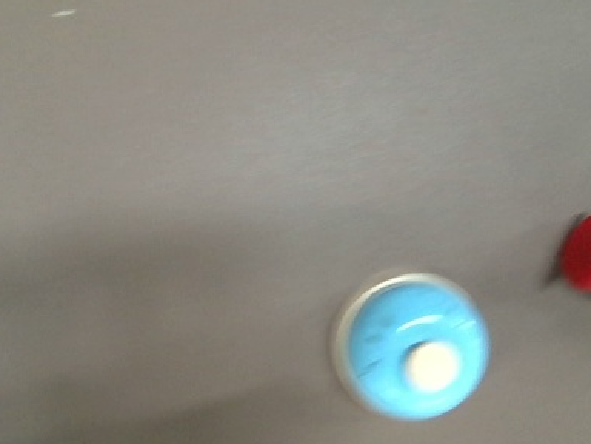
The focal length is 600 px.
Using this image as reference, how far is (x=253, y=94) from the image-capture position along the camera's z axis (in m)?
0.263

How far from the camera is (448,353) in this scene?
0.773 feet

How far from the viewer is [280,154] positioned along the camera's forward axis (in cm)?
26.5

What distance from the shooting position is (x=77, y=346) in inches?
10.13

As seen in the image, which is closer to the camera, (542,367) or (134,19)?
(134,19)

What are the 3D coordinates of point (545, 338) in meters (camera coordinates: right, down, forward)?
(0.119, 0.055, 0.283)

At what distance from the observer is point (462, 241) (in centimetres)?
27.6

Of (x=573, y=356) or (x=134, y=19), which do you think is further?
(x=573, y=356)

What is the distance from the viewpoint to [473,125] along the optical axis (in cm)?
27.4

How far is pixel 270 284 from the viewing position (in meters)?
0.266

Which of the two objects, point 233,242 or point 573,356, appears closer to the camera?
point 233,242

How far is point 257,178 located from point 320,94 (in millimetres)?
46

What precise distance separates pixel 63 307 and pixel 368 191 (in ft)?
0.473

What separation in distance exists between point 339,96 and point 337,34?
0.087ft

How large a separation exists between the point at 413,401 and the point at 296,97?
5.46 inches

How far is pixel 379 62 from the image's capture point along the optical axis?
0.269 metres

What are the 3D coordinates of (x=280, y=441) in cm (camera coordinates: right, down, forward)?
(-0.7, 10.1, 27.0)

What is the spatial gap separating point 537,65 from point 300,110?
0.110m

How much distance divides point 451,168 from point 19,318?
204 mm

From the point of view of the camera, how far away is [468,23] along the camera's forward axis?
27.2cm

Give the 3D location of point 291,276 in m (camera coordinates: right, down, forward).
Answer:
(-0.002, 0.025, 0.268)
